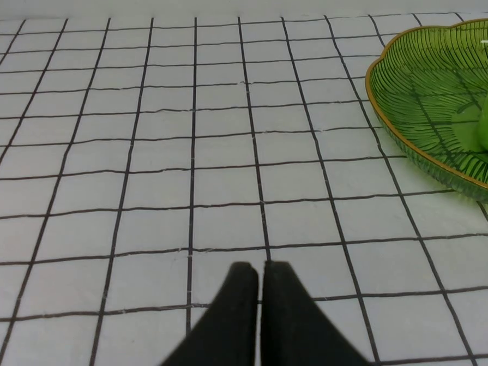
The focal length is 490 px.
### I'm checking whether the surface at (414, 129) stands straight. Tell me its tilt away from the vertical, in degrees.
82

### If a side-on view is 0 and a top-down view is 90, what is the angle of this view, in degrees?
43

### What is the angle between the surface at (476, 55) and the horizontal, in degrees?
52

